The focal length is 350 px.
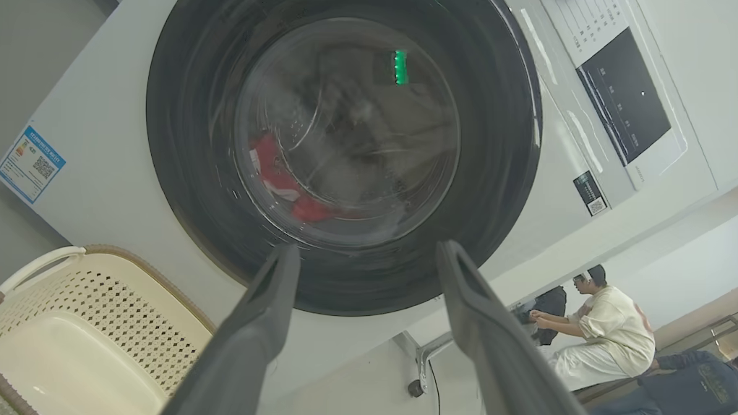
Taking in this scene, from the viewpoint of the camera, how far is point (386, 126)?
493 mm

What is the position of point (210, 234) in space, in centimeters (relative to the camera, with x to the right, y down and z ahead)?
(-20.6, 3.6, 45.7)

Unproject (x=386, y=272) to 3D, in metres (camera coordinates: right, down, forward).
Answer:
(0.025, 0.094, 0.500)

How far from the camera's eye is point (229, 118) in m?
0.469

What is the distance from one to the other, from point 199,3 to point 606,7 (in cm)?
47.4

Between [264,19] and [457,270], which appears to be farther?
[264,19]

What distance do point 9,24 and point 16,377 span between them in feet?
2.760

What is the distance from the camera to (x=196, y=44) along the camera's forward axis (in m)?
0.402

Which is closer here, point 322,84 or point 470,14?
point 470,14

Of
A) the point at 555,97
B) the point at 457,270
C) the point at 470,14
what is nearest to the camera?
the point at 457,270

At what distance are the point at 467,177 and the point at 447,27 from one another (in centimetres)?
17.8

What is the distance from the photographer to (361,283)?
504mm

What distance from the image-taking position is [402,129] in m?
0.487

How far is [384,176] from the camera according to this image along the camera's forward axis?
0.521m

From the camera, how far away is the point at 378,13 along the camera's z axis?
0.416 meters

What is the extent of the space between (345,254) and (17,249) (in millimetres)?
492

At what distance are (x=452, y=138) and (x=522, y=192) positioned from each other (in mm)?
109

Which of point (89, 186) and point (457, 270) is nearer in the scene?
point (457, 270)

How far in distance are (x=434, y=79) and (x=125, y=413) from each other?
0.639m

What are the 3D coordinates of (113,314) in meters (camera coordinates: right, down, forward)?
(-0.360, 0.152, 0.480)

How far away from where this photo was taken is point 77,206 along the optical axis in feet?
1.561

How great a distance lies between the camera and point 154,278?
0.497 meters

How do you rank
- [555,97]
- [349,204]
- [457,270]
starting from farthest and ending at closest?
1. [349,204]
2. [555,97]
3. [457,270]
